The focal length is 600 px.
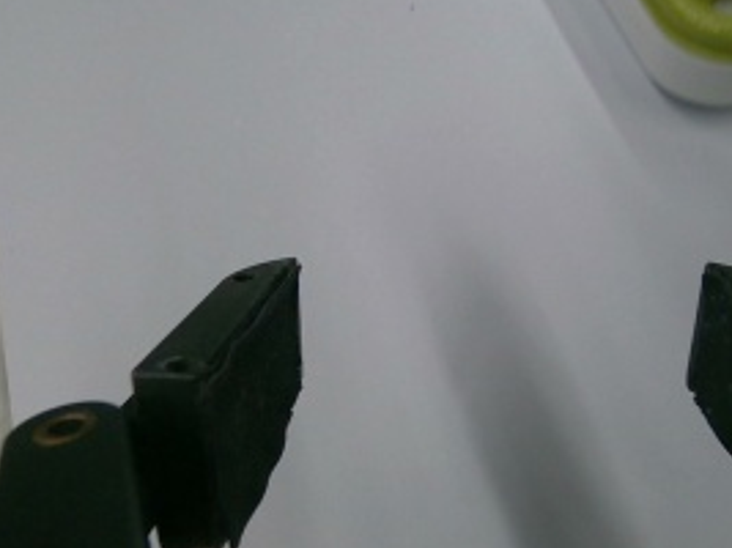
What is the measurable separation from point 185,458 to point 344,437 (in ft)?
0.328

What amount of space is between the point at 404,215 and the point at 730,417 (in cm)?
11.1

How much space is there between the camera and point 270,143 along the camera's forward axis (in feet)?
0.648

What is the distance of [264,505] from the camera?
0.545 ft

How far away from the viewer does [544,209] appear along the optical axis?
16.5 cm

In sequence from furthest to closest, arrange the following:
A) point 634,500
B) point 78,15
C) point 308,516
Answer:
point 78,15 > point 308,516 > point 634,500

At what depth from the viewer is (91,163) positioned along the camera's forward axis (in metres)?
0.215

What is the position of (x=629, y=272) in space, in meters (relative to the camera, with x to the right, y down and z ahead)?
(0.071, 0.000, 0.153)

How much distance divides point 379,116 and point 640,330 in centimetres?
10.1

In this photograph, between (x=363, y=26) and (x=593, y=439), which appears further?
(x=363, y=26)

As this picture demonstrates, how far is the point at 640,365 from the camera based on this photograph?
0.483 feet

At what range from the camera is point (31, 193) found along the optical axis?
0.219 metres

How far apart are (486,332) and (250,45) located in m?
0.131

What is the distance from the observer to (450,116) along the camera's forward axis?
0.595ft

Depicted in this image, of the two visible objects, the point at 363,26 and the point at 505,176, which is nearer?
the point at 505,176

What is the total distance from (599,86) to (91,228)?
6.65 inches

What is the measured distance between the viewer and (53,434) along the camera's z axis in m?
0.068

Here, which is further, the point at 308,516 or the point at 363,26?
the point at 363,26

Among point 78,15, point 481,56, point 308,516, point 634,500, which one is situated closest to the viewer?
point 634,500

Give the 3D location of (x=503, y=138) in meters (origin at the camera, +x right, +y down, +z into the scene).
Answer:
(0.041, -0.041, 0.175)

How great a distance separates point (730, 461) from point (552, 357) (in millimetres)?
49

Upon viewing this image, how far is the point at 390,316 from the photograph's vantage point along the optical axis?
0.170 meters

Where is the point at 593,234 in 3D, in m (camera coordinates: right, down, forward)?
(0.063, -0.011, 0.159)
